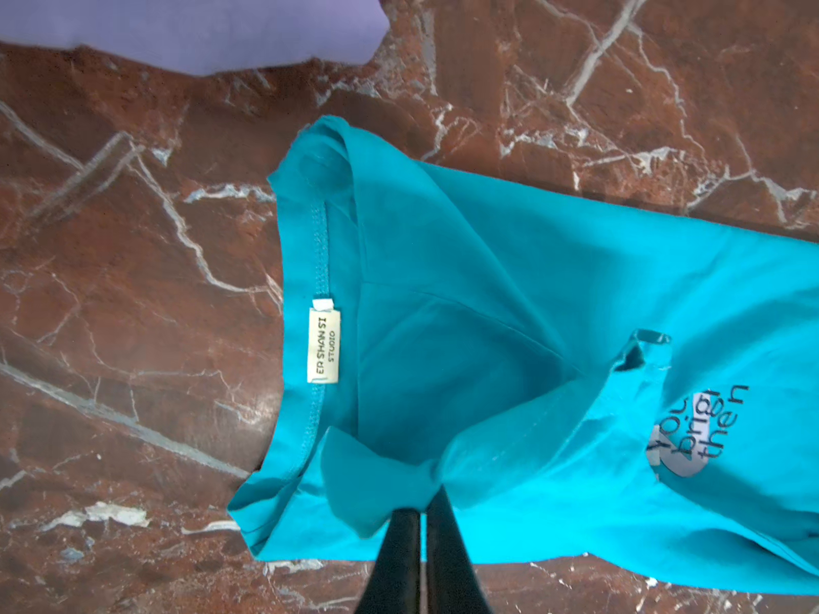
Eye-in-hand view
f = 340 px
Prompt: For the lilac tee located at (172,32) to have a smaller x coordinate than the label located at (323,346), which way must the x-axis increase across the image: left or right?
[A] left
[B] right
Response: [B]

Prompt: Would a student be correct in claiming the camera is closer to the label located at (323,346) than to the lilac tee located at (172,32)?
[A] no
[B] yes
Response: [A]

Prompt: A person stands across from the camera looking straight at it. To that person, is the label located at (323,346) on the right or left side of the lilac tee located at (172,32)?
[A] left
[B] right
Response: [A]

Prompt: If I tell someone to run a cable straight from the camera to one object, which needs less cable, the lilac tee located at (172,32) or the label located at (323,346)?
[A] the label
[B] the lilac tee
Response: [B]

